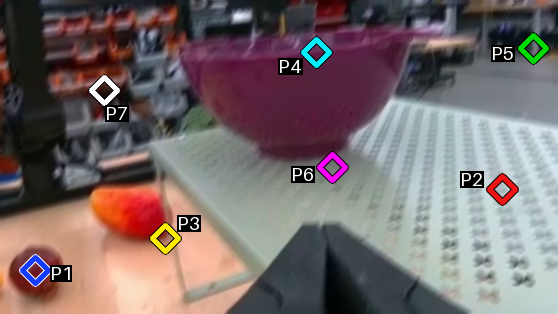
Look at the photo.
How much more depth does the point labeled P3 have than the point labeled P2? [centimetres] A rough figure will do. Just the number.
33
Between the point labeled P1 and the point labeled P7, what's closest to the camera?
point labeled P1
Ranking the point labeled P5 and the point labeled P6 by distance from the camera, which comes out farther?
point labeled P5
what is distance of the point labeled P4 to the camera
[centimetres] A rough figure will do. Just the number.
24
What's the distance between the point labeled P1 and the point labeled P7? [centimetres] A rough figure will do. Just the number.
217
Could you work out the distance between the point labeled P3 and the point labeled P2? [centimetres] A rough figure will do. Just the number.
42
